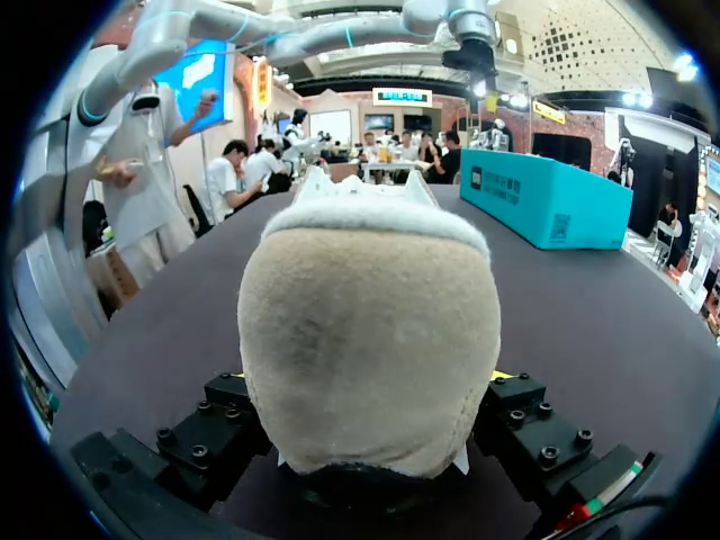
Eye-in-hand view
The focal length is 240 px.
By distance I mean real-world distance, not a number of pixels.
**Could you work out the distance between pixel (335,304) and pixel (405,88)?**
7.28 meters

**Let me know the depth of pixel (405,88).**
5.03 meters

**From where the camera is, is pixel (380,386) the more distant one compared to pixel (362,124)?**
Nope

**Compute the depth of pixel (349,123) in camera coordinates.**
5.35 meters

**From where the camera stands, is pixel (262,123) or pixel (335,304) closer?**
Pixel (335,304)

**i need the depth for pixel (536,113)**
3.66 meters

